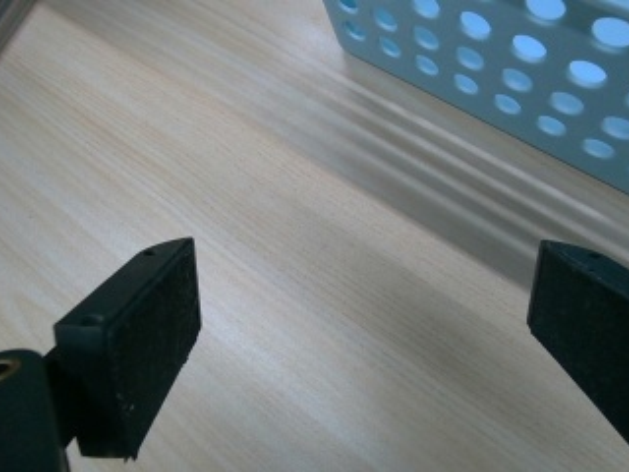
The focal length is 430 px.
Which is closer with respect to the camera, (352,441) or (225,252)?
(352,441)

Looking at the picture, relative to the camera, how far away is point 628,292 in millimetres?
69

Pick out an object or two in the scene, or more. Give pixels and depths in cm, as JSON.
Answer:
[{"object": "blue basket", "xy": [541, 67], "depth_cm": 10.9}]

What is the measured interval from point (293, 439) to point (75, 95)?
187mm

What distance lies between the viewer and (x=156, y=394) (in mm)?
77

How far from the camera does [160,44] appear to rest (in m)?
0.20

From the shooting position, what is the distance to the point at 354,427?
150 mm

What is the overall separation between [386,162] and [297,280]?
0.06 metres

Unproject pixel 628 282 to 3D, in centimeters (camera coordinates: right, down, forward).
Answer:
(5.5, 0.8, 7.3)

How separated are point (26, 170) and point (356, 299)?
0.17m

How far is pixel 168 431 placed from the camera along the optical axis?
16.7cm

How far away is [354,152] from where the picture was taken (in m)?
0.17

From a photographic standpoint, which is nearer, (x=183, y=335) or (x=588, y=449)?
(x=183, y=335)

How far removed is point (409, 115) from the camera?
6.56 inches

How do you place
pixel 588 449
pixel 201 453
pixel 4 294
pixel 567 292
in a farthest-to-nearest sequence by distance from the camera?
1. pixel 4 294
2. pixel 201 453
3. pixel 588 449
4. pixel 567 292

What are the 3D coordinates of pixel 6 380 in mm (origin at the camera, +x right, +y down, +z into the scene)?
(-42, 20, 60)

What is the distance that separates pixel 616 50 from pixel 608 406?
7.3cm

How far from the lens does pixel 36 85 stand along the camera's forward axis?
0.22 m
